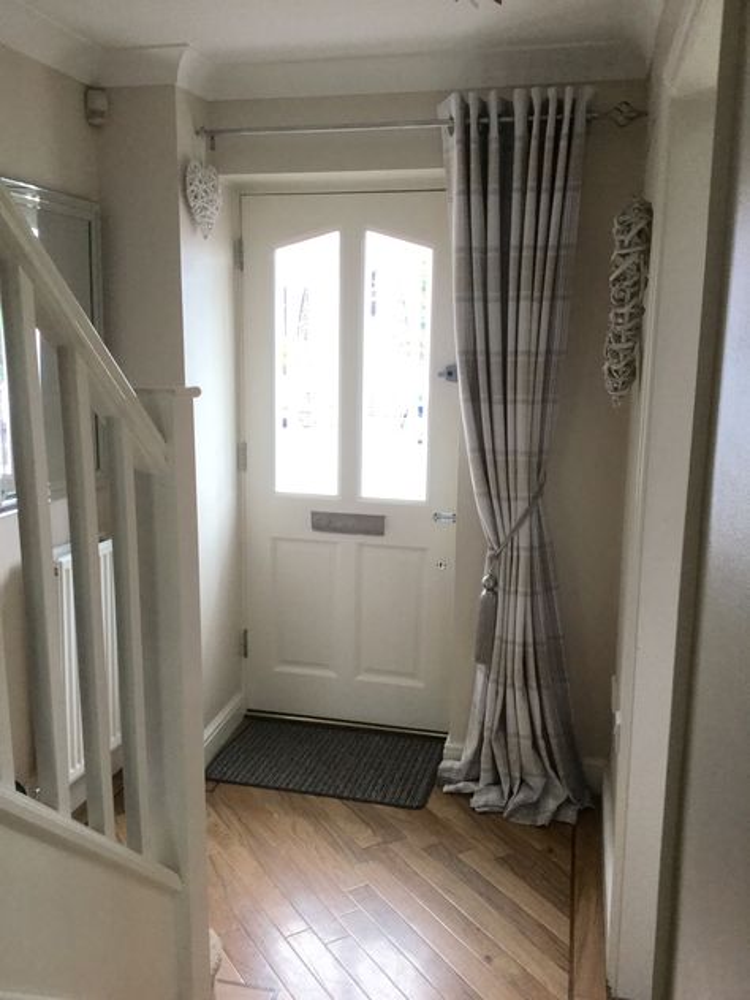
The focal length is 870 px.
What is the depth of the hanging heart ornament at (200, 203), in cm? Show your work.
Edges: (202, 160), (202, 235)
Actual size ≈ 25.8 cm
Apparent size = 235 - 160 = 75 px
Depth = focal length · actual size / apparent size = 870 · 25.8 / 75 = 299.3 cm
